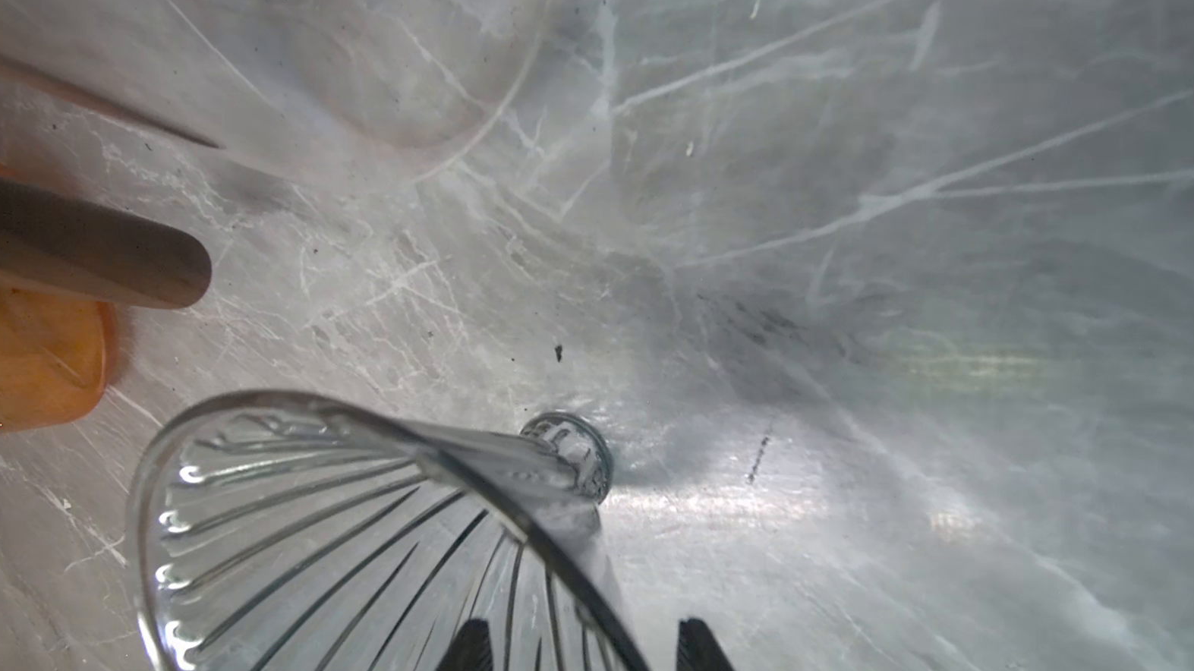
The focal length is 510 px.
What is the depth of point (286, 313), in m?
0.18
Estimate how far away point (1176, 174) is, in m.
0.09
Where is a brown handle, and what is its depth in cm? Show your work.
Position in the image: (26, 237)
Edges: (55, 292), (76, 200)
Size in pixels = √((76 - 55)² + (292 - 200)²) = 94 px
Physical size ≈ 2.0 cm
Depth = focal length · physical size / size in pixels = 510 · 2.0 / 94 = 10.9 cm
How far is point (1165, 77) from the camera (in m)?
0.09
